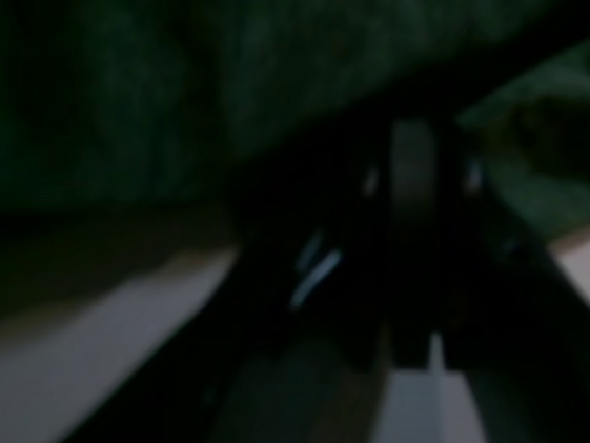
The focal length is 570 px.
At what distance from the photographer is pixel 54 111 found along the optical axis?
10.5 cm

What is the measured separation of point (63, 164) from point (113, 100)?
14mm

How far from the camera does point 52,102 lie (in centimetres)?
10.5

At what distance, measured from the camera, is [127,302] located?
11.3 centimetres

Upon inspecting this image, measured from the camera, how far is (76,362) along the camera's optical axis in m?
0.112

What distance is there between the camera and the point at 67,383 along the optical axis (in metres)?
0.111

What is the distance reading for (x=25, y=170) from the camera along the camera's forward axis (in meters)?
0.104

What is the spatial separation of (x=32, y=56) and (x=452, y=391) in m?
0.103

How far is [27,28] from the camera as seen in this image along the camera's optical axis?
0.348 feet

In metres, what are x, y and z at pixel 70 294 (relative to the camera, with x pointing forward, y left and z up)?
(0.113, 0.039, -0.013)

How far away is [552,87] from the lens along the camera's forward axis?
0.393 feet

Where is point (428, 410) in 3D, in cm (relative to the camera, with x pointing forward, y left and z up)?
(12.2, -2.9, -4.2)

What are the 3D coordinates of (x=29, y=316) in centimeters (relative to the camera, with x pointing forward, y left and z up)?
(11.1, 4.5, -1.7)

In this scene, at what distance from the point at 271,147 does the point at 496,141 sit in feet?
0.164

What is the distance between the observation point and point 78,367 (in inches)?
4.40
